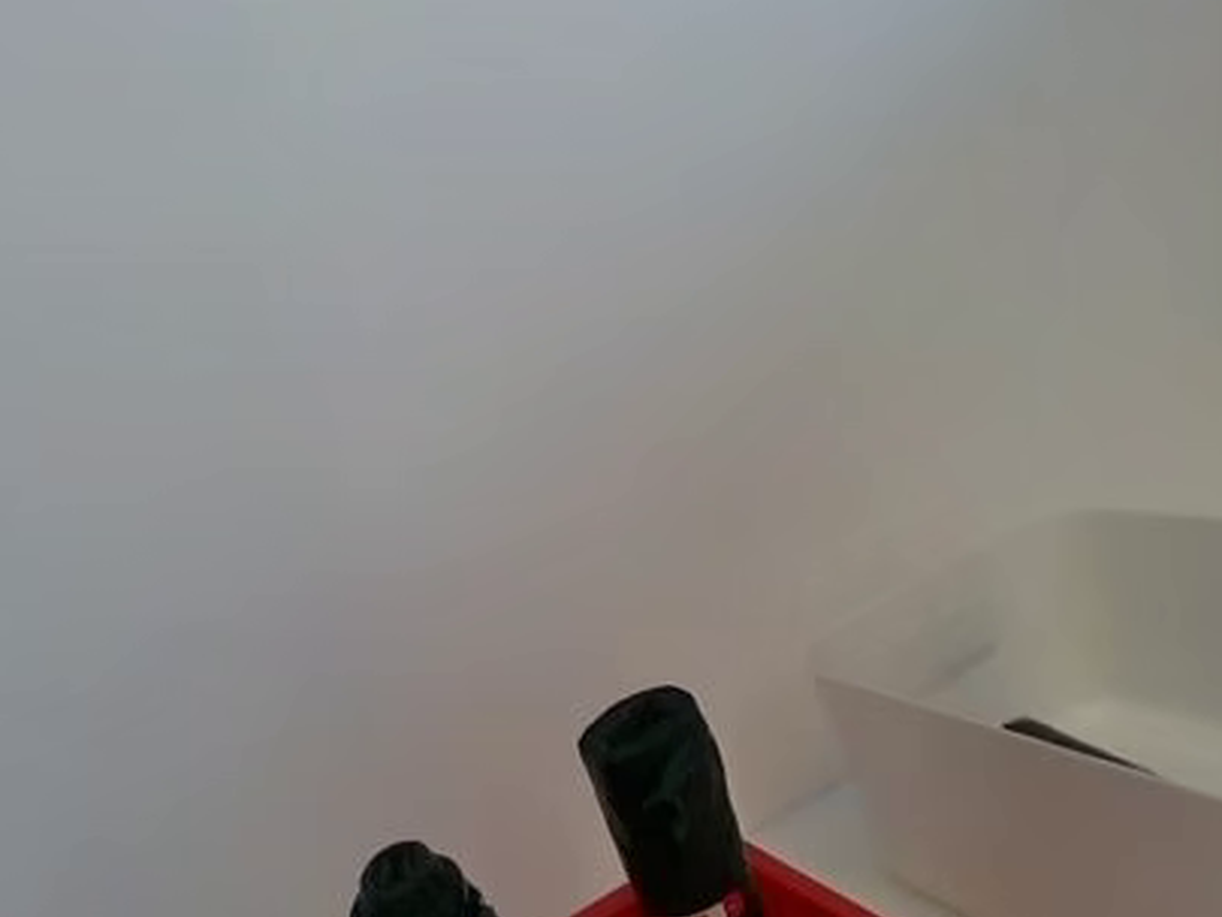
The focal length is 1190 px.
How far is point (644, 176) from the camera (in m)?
0.54
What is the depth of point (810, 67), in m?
0.57
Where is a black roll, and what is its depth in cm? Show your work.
Position in the image: (650, 749)
Edges: (649, 913), (750, 874)
Size in the image = √((750 − 649)² + (913 − 874)²) = 108 px
Actual size ≈ 3.9 cm
Distance = focal length × actual size ÷ size in the image = 1190 × 3.9 ÷ 108 = 43.0 cm
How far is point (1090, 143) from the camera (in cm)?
66.5
